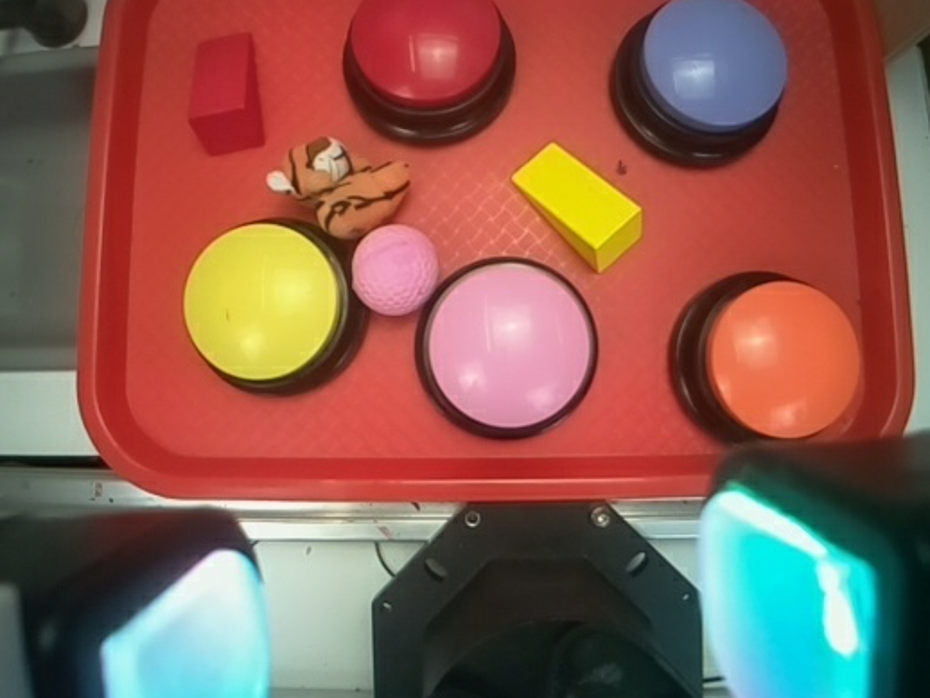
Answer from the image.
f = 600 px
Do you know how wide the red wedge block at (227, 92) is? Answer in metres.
approximately 0.032 metres
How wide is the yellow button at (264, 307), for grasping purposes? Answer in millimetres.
approximately 73 millimetres
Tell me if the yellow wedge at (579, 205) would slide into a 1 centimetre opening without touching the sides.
no
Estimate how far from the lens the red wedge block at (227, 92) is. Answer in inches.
approximately 11.1 inches
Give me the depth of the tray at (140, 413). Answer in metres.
approximately 0.283 metres
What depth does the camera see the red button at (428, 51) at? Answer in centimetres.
approximately 27.0 centimetres
